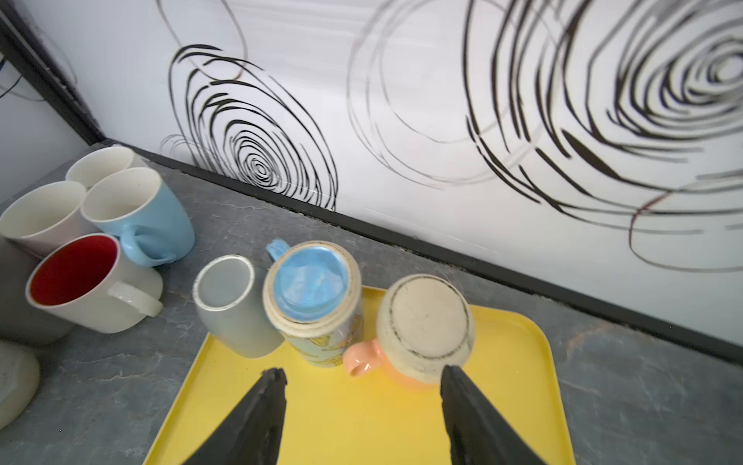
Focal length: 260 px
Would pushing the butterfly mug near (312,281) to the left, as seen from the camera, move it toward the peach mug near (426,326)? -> no
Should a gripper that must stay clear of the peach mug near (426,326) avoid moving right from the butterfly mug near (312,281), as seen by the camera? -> yes
